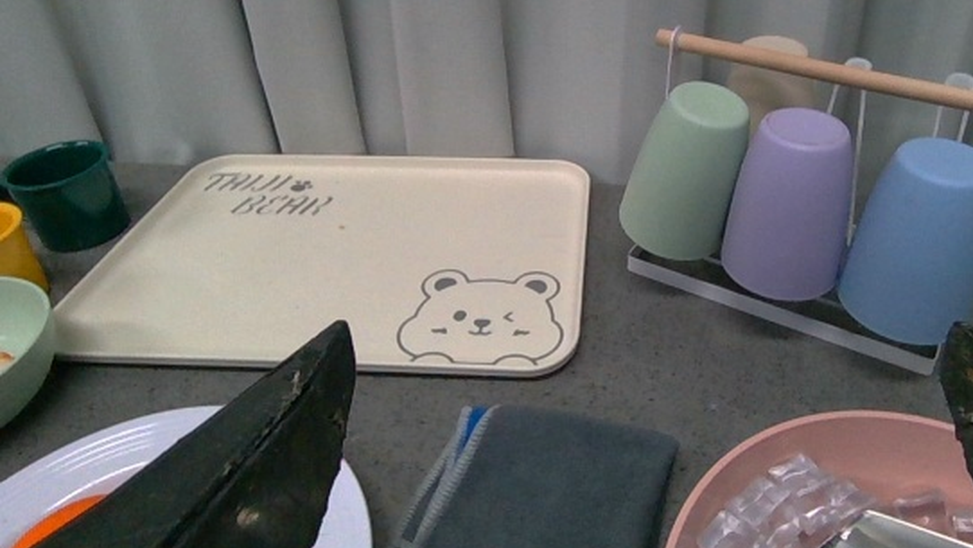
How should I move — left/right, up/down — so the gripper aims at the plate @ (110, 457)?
Left by 27.6 cm, then down by 27.3 cm.
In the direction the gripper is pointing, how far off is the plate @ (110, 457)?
Approx. 19.6 cm.
